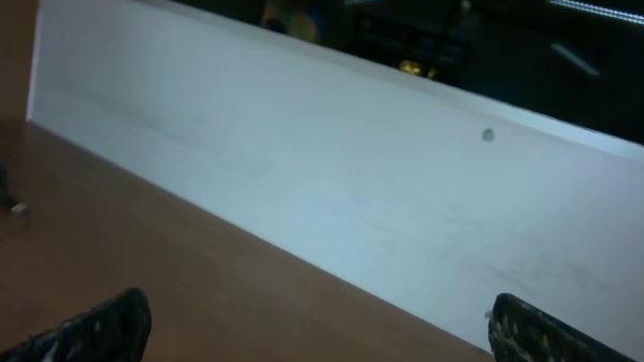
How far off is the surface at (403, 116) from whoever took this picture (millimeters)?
Roughly 590mm.
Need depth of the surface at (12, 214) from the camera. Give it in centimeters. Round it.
I'd estimate 50cm.
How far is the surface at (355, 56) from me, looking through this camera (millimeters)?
667mm from the camera.
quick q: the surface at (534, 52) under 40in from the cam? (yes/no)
yes
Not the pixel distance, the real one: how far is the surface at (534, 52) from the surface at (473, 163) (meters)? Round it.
It comes to 0.21m.
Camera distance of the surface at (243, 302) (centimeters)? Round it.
49cm or so.
